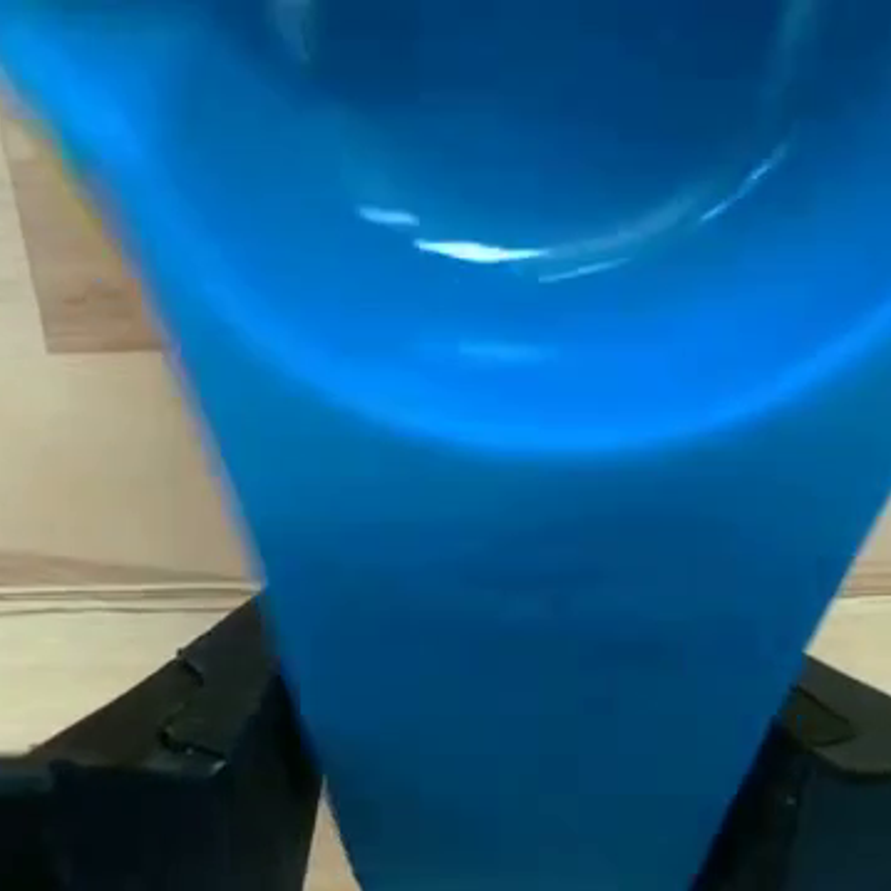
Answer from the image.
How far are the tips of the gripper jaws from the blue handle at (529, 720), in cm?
4.3 centimetres
